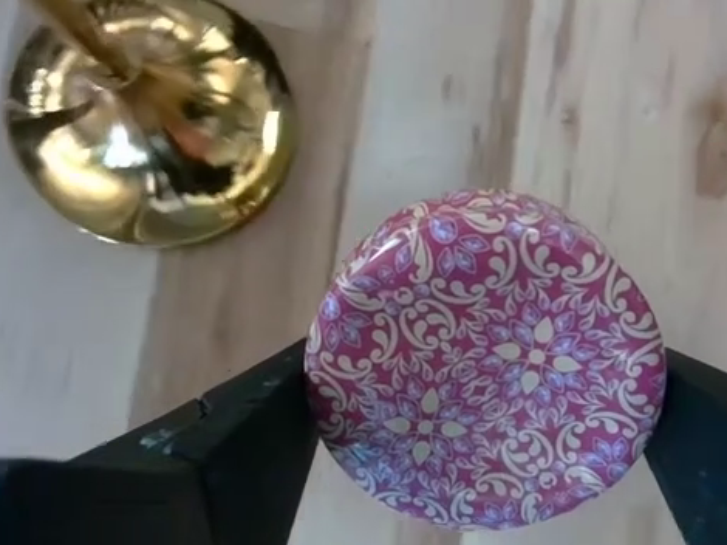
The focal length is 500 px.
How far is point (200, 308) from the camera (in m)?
0.122
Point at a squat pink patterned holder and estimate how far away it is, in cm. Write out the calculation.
Location: (483, 359)
Edge pixels: (368, 238), (595, 496)
Apparent span = sqrt((595 - 368)**2 + (496 - 238)**2) = 344 px
True span ~ 6.0 cm
Distance = focal length * true span / apparent span = 500 * 6.0 / 344 = 8.7 cm
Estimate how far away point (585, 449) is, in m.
0.086
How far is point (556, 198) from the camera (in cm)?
14.0
